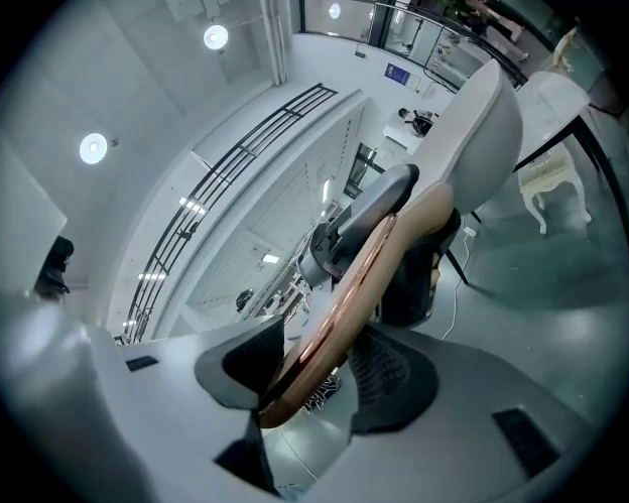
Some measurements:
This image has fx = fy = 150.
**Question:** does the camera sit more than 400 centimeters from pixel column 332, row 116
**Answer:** Nope

